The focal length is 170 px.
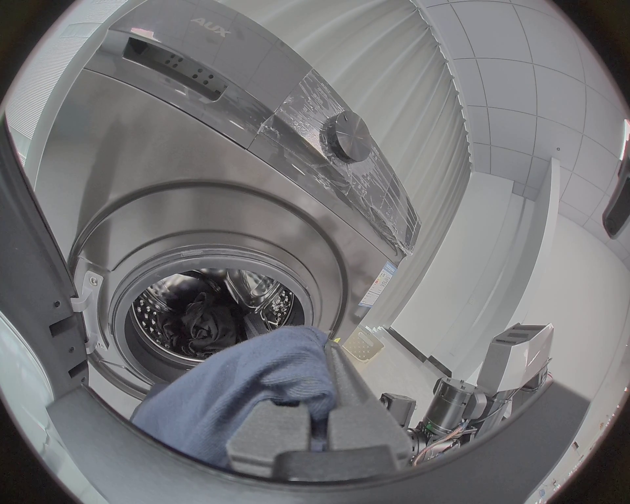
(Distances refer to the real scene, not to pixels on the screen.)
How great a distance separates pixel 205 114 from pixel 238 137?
3.7 cm

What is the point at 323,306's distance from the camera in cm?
29.9

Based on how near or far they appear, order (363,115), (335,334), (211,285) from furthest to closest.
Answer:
(363,115)
(211,285)
(335,334)

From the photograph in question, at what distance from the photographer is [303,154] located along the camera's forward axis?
15.8cm

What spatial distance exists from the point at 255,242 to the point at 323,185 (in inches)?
3.95

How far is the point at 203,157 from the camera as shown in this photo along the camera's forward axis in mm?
119

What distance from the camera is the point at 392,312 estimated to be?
2.085m

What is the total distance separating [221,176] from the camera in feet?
0.442

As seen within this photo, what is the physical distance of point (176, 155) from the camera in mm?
106

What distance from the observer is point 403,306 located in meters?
2.191

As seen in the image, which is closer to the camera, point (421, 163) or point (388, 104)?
point (388, 104)

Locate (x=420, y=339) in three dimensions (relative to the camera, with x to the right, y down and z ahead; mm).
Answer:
(1443, 1198, 1923)

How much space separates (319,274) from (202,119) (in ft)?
0.777

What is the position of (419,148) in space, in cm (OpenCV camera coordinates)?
(79.6, -78.3, 104.4)

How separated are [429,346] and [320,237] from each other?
256.7 centimetres

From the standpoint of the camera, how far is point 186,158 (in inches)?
4.42

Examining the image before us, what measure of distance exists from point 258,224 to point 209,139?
0.097m

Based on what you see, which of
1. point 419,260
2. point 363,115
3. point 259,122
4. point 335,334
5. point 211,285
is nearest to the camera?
point 259,122

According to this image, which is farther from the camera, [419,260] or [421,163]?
[419,260]

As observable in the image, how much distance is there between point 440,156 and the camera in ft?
4.072

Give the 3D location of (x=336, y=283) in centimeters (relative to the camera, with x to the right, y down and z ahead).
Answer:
(3.7, 5.5, 28.4)

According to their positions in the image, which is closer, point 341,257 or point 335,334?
point 341,257

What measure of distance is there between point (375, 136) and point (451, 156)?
1278 mm
